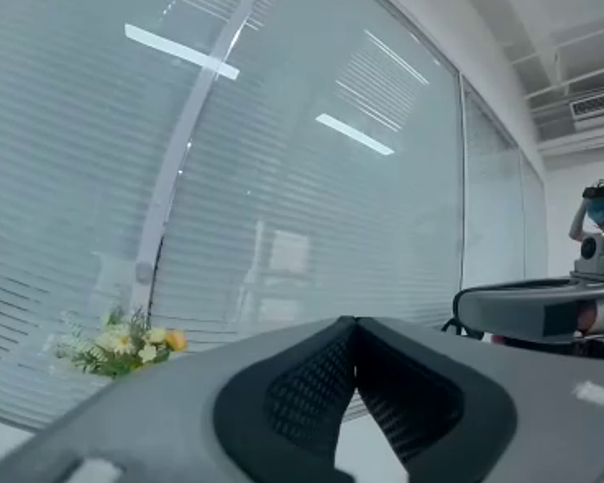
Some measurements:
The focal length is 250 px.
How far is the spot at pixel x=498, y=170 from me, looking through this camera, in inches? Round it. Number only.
46

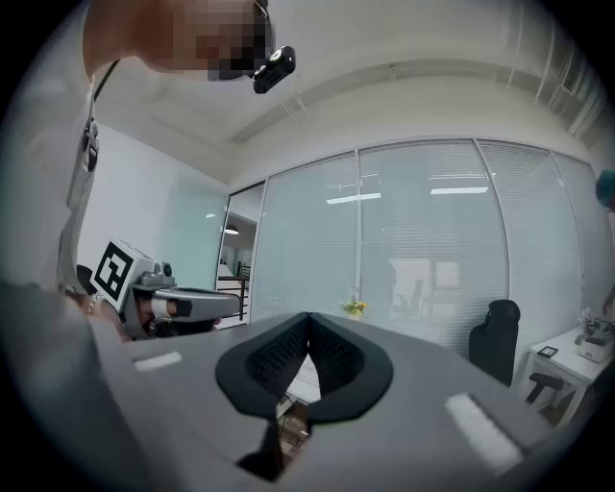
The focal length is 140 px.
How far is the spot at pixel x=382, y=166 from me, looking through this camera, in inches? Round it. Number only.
41

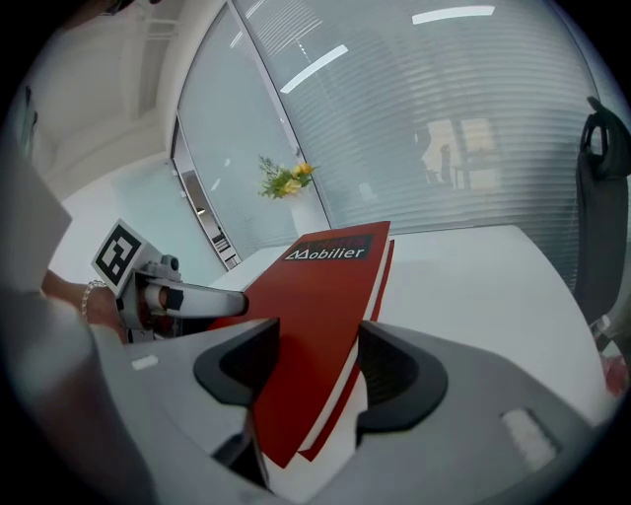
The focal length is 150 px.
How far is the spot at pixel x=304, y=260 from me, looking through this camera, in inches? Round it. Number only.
7

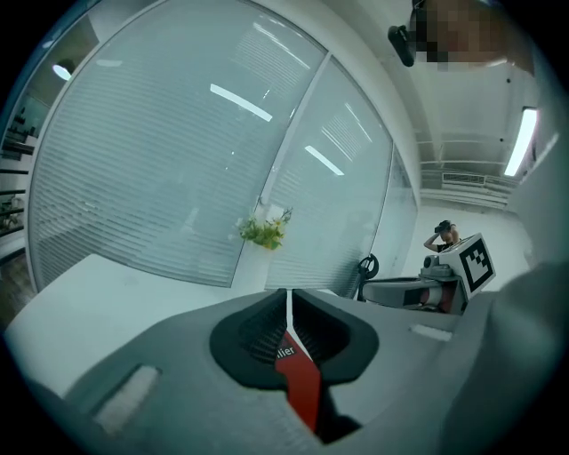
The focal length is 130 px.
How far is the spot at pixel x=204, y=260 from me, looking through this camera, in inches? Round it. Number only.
17

